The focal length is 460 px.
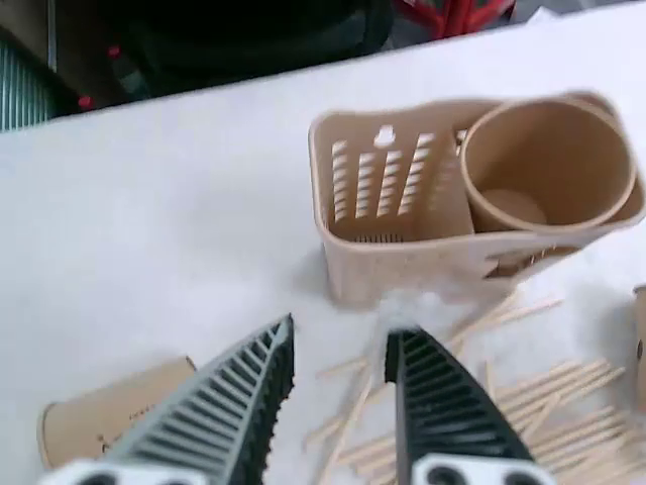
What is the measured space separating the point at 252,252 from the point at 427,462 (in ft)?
0.91

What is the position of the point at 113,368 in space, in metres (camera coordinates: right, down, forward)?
(-0.140, 0.092, 0.324)

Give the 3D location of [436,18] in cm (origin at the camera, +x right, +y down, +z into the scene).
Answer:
(30.4, -53.8, 113.6)

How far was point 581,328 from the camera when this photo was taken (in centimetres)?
32.1

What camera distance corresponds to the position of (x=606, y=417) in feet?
1.02

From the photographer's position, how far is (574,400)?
0.31 meters

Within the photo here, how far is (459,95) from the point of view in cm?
37.6

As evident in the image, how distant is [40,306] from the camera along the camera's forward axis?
336 mm

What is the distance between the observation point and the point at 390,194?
1.028 feet

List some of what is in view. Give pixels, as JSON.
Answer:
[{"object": "greenish ribbed panel", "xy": [21, 87]}]

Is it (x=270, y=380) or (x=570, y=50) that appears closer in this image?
(x=270, y=380)

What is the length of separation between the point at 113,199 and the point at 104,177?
21 mm

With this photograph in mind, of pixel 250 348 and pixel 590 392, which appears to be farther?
pixel 590 392

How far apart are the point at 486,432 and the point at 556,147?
195 mm

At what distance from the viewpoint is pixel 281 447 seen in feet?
1.01

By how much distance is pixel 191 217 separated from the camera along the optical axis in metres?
0.35

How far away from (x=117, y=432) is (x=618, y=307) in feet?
1.10
